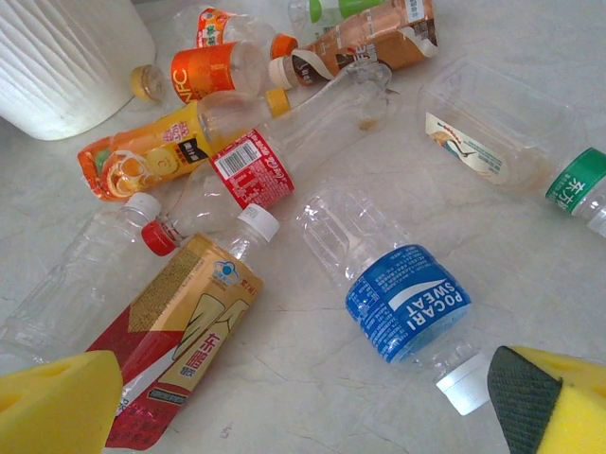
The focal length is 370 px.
Q1. Suppose the image is rotated 180 degrees. Which of the red cap located at (154, 234) or the squashed orange-yellow bottle located at (127, 163) would end up nearer the top edge?
A1. the red cap

Q2. Does the squashed orange-yellow bottle located at (127, 163) come before or after the image centre in a right-to-left scan?
A2. after

Q3. Tearing strips off a print of this image starting at its top, which of the squashed orange-yellow bottle located at (127, 163) or the red cap located at (154, 234) is torn away first?
A3. the squashed orange-yellow bottle

